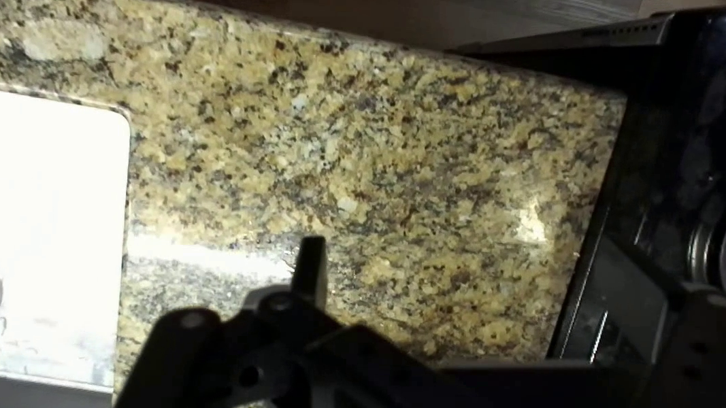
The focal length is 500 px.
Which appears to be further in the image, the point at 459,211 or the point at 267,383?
the point at 459,211

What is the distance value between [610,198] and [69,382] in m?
0.672

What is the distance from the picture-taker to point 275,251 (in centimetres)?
43.8

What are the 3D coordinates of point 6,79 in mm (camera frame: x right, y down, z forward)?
(-278, -97, 395)

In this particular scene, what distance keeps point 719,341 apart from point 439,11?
121.6 cm

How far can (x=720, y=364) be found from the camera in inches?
3.43

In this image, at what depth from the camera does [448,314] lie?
1.498 ft

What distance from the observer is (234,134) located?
0.410m

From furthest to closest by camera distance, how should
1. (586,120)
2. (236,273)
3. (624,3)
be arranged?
(624,3)
(236,273)
(586,120)

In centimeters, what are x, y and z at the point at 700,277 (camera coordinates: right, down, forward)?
(26.5, 5.8, 38.7)

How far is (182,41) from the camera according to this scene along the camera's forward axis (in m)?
0.390

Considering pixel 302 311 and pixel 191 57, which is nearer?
pixel 302 311

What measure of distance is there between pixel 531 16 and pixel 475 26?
0.136 meters

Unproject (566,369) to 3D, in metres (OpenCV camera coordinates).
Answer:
(0.040, 0.032, 0.097)

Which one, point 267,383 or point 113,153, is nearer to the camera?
point 267,383

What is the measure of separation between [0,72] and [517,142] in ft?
1.359

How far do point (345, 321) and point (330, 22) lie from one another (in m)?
0.926

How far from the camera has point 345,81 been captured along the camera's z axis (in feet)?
1.313

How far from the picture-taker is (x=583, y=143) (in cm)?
41.6

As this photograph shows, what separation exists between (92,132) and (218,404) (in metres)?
0.366

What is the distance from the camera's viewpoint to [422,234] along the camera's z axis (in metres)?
0.435

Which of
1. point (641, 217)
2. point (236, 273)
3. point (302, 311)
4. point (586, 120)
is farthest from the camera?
point (236, 273)

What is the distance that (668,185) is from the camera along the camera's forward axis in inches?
14.69
